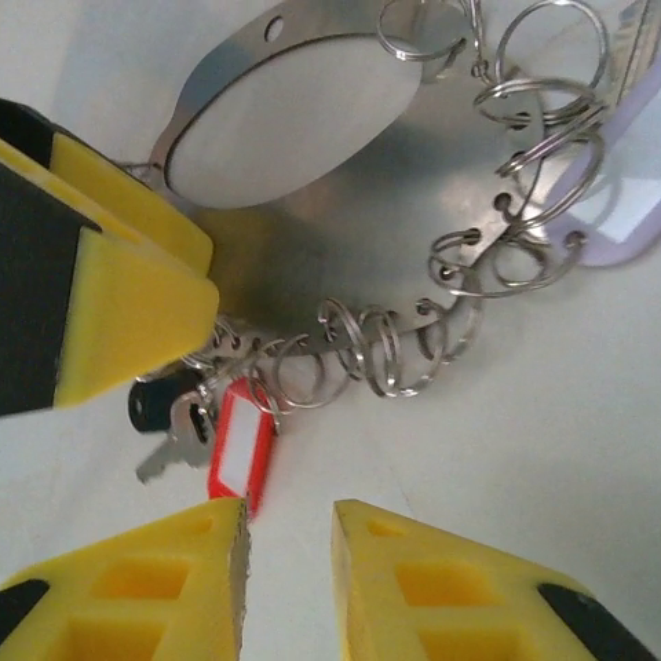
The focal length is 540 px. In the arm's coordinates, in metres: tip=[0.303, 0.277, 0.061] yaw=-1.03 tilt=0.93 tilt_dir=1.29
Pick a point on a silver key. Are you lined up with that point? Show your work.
Silver key: pixel (189, 446)
Spot straight below the gripper: (426, 495)
Offset right in the picture ~ -0.091 m
Offset up in the picture ~ 0.008 m
Picture right, in the arm's axes = (cos(yaw), sin(yaw)) = (cos(-1.03), sin(-1.03)) = (0.515, -0.857)
Picture up, in the arm's axes = (-sin(yaw), cos(yaw)) = (0.857, 0.515)
Move = offset right * picture right + offset up * picture up = -0.091 * (0.515, -0.857) + 0.008 * (0.857, 0.515) = (-0.040, 0.082) m
New position = tip + move = (0.303, 0.277) + (-0.040, 0.082) = (0.263, 0.359) m
Length of the move = sqrt((-0.040)**2 + 0.082**2) = 0.091 m
Lined up (within 0.02 m)? 0.091 >= 0.02, so no
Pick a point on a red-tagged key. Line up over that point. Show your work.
Red-tagged key: pixel (244, 439)
Spot straight below the gripper: (426, 495)
Offset right in the picture ~ -0.057 m
Offset up in the picture ~ 0.011 m
Picture right, in the arm's axes = (cos(yaw), sin(yaw)) = (cos(-1.03), sin(-1.03)) = (0.515, -0.857)
Picture up, in the arm's axes = (-sin(yaw), cos(yaw)) = (0.857, 0.515)
Move = offset right * picture right + offset up * picture up = -0.057 * (0.515, -0.857) + 0.011 * (0.857, 0.515) = (-0.020, 0.055) m
New position = tip + move = (0.303, 0.277) + (-0.020, 0.055) = (0.283, 0.332) m
Length of the move = sqrt((-0.020)**2 + 0.055**2) = 0.059 m
Already lined up (within 0.02 m)? 0.059 >= 0.02, so no
